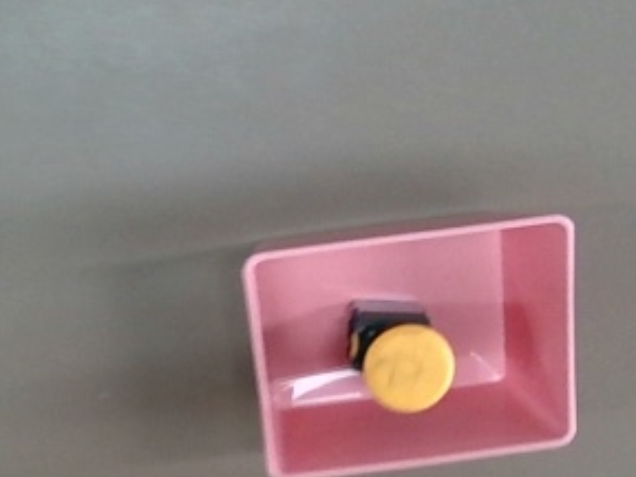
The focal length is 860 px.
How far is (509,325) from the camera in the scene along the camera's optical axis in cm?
45.9

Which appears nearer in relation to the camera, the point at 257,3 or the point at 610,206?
the point at 257,3

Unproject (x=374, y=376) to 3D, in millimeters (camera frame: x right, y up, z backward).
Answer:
(24, -61, -375)

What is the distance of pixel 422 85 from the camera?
1.441 feet

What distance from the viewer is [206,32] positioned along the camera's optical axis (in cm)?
41.9

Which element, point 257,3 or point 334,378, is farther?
point 334,378

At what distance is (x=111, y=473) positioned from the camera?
44.5 cm

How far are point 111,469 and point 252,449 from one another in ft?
0.255

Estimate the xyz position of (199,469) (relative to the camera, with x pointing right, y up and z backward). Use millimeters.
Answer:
(-64, -126, -452)

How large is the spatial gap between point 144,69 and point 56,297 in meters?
0.122

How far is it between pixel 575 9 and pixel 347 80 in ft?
0.375

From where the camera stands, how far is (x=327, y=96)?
0.433 meters

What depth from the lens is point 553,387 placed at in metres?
0.419

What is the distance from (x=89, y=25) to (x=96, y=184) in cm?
7.5

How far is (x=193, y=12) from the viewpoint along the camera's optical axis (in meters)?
0.417

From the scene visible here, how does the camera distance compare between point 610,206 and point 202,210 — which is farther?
point 610,206

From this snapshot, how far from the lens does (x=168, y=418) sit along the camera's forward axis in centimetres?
44.6

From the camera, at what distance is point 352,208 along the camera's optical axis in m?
0.444

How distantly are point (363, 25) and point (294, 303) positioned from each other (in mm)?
140

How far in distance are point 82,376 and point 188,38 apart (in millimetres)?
179

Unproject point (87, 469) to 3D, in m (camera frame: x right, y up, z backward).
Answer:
(-0.125, -0.125, -0.443)
